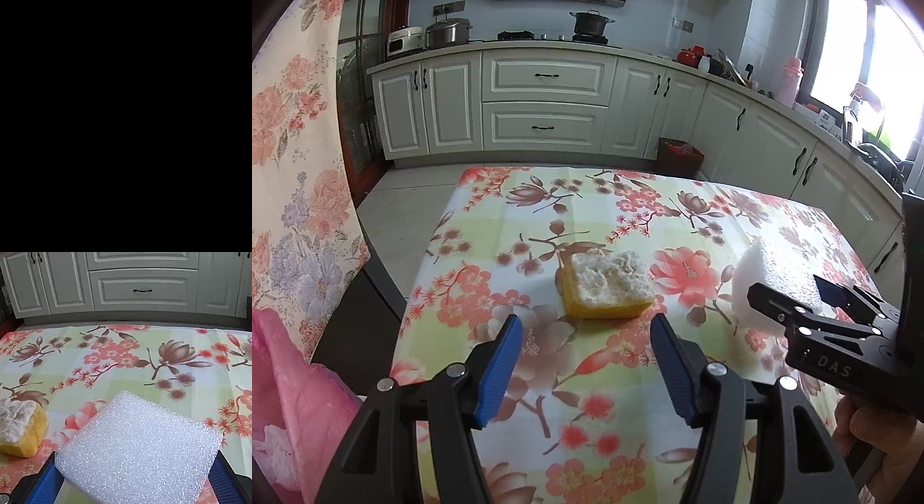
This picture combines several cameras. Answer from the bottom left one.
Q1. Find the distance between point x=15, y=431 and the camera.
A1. 17 centimeters

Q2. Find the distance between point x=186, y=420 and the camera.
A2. 11 centimeters

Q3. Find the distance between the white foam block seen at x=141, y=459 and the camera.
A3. 10 centimeters

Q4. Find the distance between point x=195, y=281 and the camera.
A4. 131 centimeters

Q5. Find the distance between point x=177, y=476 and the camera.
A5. 9 centimeters

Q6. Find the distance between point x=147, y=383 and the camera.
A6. 23 centimeters

